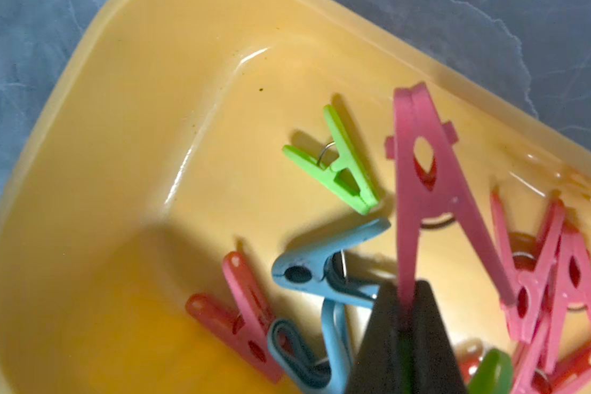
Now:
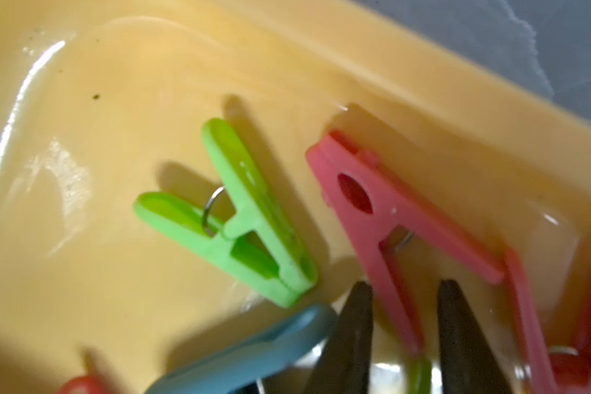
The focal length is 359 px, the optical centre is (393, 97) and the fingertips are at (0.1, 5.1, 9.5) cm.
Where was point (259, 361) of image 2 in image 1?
[348, 239]
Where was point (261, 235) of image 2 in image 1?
[351, 171]
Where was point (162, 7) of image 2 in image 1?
[305, 43]
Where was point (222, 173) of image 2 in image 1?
[334, 134]
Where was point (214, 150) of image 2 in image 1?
[330, 121]
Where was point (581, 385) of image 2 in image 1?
[530, 271]
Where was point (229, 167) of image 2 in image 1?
[337, 131]
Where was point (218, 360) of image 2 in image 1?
[324, 239]
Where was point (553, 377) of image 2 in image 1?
[513, 265]
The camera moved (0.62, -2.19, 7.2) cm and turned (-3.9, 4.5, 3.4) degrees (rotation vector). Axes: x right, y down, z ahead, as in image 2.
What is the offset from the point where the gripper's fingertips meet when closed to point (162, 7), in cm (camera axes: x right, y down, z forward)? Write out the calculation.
Same point in image 1: (305, 43)
Lens distortion: small
Corrected for the turn = (305, 43) rotated by (3.9, -4.5, -3.4) degrees = (269, 23)
Disparity in x = 269 - 162 = 107 px
Pixels from centre = 269 - 393 = -124 px
Depth = (focal length * move right - pixels from centre * move ahead) / disparity = (359 * 0.62 - (-124) * 7.2) / 107 = (222.58 - (-892.8)) / 107 = 1115.38 / 107 = 10.4 cm
Right of the camera ~ -6.7 cm
Down from the camera ~ -2.4 cm
Offset = (right, down, depth) - fingertips = (-6.7, -2.4, 10.4) - (0.1, 5.1, 9.5) = (-6.8, -7.5, 0.9) cm
Is that point where the fingertips would close? no
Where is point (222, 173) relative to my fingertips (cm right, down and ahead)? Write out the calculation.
Same point in image 1: (334, 134)
Lens distortion: small
Corrected for the turn = (334, 134) rotated by (3.9, -4.5, -3.4) degrees = (307, 114)
Disparity in x = 307 - 222 = 85 px
Pixels from centre = 307 - 393 = -86 px
Depth = (focal length * move right - pixels from centre * move ahead) / disparity = (359 * 0.62 - (-86) * 7.2) / 85 = (222.58 - (-619.2)) / 85 = 841.78 / 85 = 9.9 cm
Right of the camera = (x - centre x) * depth / focal length = (222 - 393) * 9.9 / 359 = -4.7 cm
Down from the camera = (y - centre y) * depth / focal length = (173 - 97) * 9.9 / 359 = 2.1 cm
Offset = (right, down, depth) - fingertips = (-4.7, 2.1, 9.9) - (0.1, 5.1, 9.5) = (-4.8, -3.0, 0.4) cm
Is that point where the fingertips would close? no
